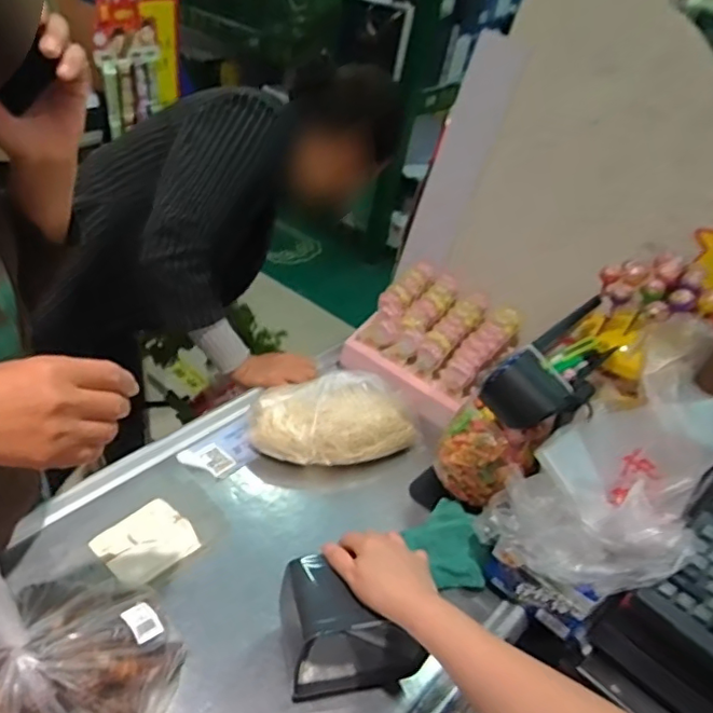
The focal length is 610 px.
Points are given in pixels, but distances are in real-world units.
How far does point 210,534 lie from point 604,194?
78.5cm

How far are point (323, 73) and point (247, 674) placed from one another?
1.052 m

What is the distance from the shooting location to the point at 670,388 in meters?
0.754

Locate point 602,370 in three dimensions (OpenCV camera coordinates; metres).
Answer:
(0.312, 0.025, 0.844)

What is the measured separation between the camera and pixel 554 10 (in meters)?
1.129

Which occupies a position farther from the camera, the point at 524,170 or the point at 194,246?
the point at 524,170

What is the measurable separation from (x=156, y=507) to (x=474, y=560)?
418 mm

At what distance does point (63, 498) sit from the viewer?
744 mm

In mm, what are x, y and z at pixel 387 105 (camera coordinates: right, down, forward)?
(48, -453, 1221)

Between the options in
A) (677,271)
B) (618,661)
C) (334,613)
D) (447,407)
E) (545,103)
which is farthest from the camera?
(545,103)

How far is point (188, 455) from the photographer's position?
0.856 m

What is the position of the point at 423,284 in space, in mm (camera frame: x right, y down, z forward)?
(107, -115, 1087)

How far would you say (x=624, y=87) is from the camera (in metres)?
0.949

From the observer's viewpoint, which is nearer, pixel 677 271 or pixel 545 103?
pixel 677 271

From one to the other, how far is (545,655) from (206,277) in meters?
0.695

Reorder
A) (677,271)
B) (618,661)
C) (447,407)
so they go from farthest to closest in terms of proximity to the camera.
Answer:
1. (447,407)
2. (677,271)
3. (618,661)

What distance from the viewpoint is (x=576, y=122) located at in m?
1.032

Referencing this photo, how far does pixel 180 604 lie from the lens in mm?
667

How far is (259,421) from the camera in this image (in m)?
0.877

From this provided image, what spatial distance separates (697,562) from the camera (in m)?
0.675

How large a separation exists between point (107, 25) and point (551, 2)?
1.476 m

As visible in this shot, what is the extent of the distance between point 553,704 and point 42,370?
0.443m

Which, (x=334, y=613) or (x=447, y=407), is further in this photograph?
(x=447, y=407)
